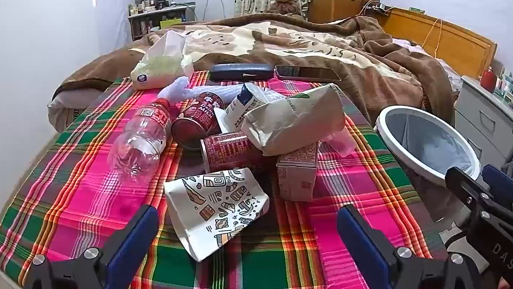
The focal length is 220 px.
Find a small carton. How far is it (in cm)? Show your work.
Pixel: (297, 166)
Opposite edges: (277, 169), (316, 172)
Size in pixels = sqrt((316 - 277)^2 + (172 - 169)^2) = 39 px
True size: about 3.5 cm
Depth = focal length * true size / size in pixels = 220 * 3.5 / 39 = 19.7 cm
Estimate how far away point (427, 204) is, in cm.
24.7
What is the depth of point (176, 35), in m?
0.413
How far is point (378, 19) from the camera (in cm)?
150.4
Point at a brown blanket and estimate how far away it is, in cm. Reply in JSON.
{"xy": [380, 74], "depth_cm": 70.2}
